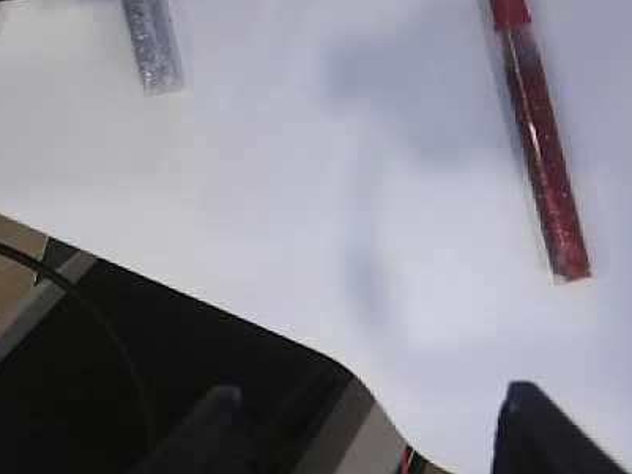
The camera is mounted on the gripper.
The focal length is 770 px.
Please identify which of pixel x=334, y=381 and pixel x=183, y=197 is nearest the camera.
pixel x=183, y=197
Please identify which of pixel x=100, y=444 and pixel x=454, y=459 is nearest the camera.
pixel x=454, y=459
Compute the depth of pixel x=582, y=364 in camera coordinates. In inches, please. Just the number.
11.7
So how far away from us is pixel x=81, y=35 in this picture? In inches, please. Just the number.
12.8
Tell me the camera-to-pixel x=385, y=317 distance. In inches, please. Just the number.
12.3
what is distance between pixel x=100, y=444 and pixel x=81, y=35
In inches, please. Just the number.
14.3
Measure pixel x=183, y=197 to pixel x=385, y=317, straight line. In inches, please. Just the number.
3.8
